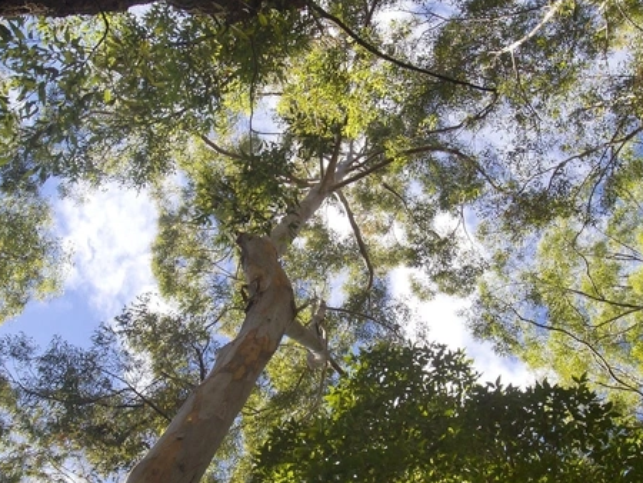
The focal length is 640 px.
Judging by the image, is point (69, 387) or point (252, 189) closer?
point (252, 189)

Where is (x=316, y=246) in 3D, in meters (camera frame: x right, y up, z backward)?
(-0.10, -0.18, -12.83)

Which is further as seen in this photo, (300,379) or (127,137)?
(300,379)

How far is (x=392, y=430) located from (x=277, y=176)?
3724 mm

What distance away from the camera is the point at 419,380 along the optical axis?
5762 mm

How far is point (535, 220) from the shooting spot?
10714mm

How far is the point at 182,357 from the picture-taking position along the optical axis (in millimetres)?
10788

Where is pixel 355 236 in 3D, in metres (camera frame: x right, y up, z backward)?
(0.63, 0.01, -12.12)

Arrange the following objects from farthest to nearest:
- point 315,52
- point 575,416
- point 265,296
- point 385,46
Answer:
point 385,46
point 315,52
point 265,296
point 575,416

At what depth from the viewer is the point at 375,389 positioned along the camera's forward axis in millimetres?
5575

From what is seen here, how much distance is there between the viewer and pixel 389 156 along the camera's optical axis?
1058 centimetres

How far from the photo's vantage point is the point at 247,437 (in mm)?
10920

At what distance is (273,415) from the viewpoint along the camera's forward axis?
10633 mm

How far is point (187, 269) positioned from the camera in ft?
40.7

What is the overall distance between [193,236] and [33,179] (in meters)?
3.78

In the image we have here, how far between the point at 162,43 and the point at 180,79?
0.94ft

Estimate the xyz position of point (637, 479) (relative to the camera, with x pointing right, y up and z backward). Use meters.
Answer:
(2.25, -1.70, -4.29)

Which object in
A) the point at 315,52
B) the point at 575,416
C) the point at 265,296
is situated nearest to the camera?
the point at 575,416

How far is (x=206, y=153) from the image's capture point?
1251 cm

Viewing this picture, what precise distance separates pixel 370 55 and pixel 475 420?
6175mm

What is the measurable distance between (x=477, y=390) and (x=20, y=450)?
8.90 m

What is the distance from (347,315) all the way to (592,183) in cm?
473

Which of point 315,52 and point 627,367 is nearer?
point 315,52
